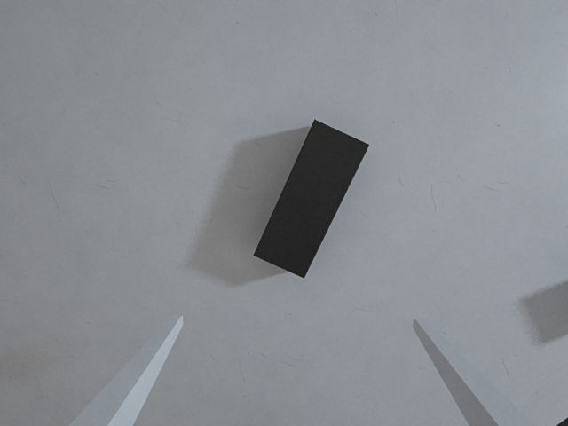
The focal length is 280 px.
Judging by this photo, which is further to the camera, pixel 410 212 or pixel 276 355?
pixel 276 355

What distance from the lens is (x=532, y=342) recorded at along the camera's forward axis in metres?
0.229

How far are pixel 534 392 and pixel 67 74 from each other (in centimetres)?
45.6

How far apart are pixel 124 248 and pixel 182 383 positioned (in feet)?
0.427

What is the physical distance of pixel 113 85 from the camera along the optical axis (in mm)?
214

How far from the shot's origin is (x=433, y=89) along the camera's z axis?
0.204m

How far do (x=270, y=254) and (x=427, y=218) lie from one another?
125 millimetres

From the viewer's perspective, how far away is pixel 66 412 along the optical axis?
0.851 ft

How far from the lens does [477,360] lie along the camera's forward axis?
0.233 m

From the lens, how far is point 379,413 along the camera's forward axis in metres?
0.245

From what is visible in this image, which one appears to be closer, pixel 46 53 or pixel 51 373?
pixel 46 53

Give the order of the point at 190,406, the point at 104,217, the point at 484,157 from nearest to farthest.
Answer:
the point at 484,157 < the point at 104,217 < the point at 190,406

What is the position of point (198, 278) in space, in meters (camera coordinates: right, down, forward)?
(-0.072, 0.055, 0.234)

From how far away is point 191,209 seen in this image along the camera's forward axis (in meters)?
0.226

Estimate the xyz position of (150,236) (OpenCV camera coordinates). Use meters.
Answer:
(-0.110, 0.019, 0.231)

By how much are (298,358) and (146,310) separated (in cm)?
13.7

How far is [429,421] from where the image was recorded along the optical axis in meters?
0.244

